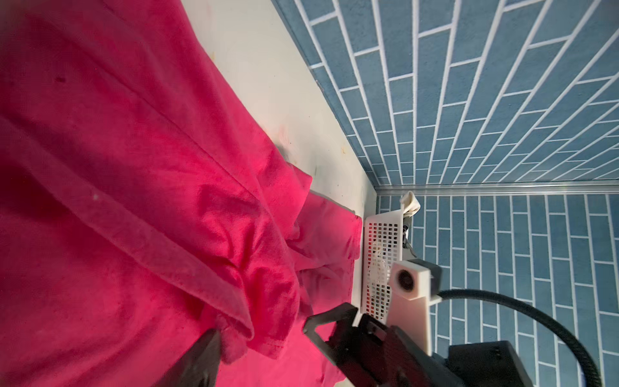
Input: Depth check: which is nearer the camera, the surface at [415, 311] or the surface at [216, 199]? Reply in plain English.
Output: Should be the surface at [216, 199].
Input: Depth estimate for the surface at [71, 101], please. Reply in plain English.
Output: Its depth is about 3.5 inches.
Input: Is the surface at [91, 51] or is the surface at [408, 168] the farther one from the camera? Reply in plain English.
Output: The surface at [408, 168] is further.
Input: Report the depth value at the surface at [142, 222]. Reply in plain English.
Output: It's 4.3 inches away.
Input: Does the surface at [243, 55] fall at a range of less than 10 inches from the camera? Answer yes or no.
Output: Yes.
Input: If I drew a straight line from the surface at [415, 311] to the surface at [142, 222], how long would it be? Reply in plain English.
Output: roughly 8.4 inches
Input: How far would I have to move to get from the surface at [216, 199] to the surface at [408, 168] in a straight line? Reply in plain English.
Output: Approximately 27.2 inches.
